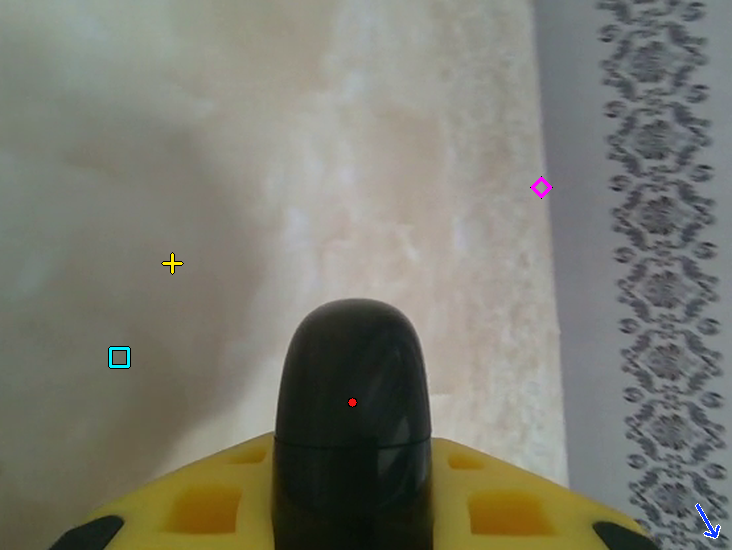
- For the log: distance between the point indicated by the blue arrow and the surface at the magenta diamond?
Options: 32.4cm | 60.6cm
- 32.4cm
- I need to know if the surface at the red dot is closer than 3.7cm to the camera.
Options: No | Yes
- No
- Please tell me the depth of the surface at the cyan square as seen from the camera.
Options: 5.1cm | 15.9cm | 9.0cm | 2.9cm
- 9.0cm
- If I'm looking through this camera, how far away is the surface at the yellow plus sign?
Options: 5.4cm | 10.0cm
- 10.0cm
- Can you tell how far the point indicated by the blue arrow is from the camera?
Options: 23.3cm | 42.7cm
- 42.7cm
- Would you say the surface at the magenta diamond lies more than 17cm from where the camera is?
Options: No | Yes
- Yes
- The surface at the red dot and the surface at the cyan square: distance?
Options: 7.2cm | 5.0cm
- 5.0cm
